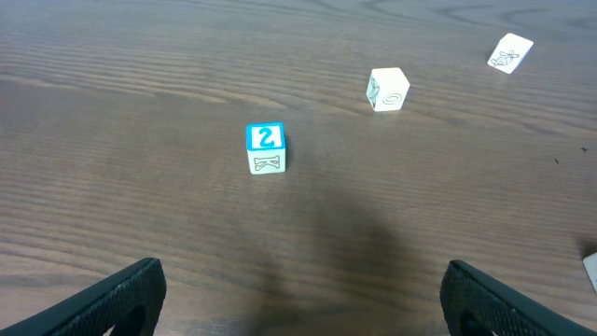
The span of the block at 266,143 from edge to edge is 29 mm.
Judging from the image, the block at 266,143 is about 41 mm long.
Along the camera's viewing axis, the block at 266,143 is 236 mm out.
